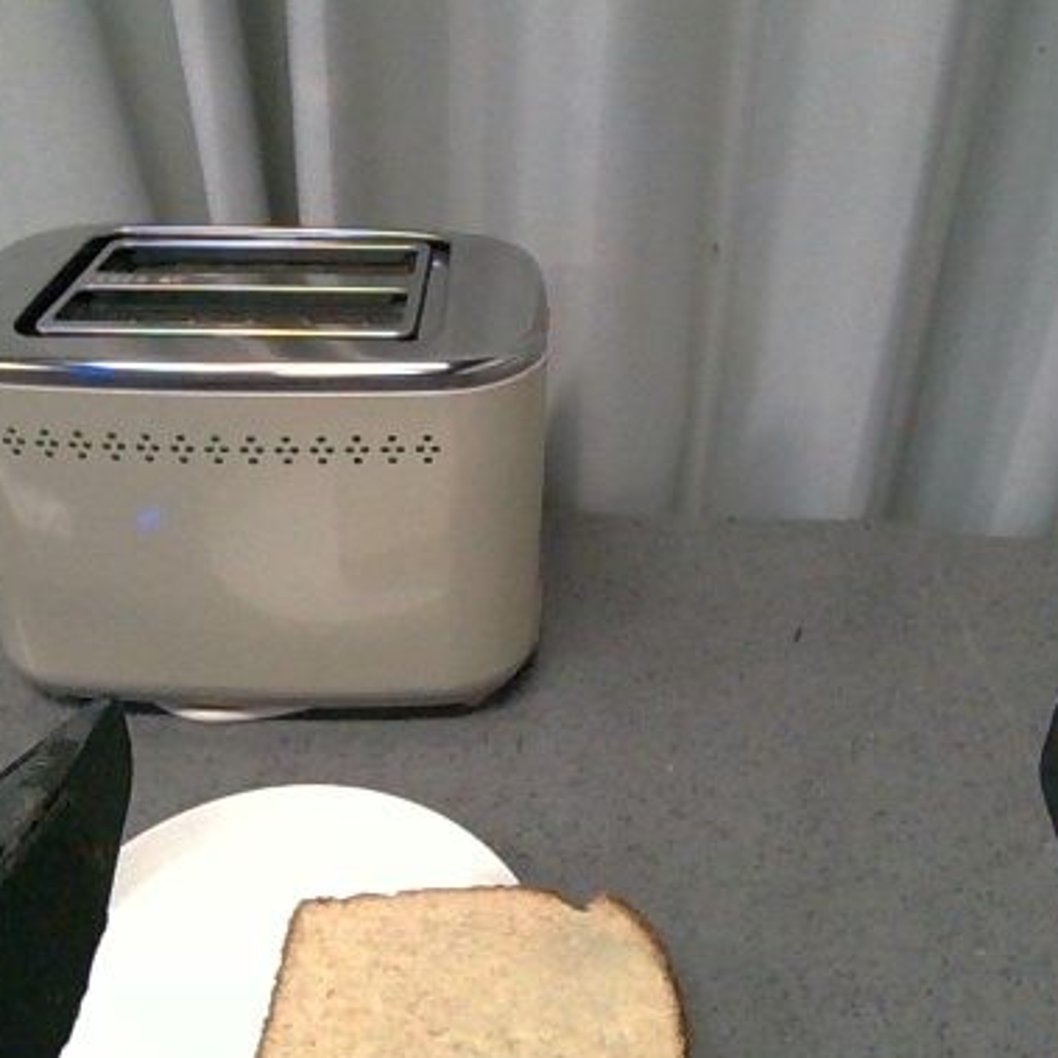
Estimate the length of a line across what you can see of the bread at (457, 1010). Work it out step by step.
Real size ≈ 13.4 cm
Edges: (269, 1010), (679, 1010)
Apparent size = 679 − 269 = 410 px
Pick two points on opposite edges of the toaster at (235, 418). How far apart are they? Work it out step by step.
Real size ≈ 22.6 cm
Edges: (235, 230), (235, 716)
Apparent size = 716 − 230 = 486 px
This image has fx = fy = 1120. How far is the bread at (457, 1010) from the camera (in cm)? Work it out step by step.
Distance from the camera = focal length × real size ÷ apparent size = 1120 × 13.4 ÷ 410 = 36.6 cm
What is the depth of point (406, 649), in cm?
48.2
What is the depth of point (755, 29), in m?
0.566
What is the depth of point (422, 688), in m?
0.495
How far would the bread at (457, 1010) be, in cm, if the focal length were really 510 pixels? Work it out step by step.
Distance from the camera = focal length × real size ÷ apparent size = 510 × 13.4 ÷ 410 = 16.7 cm
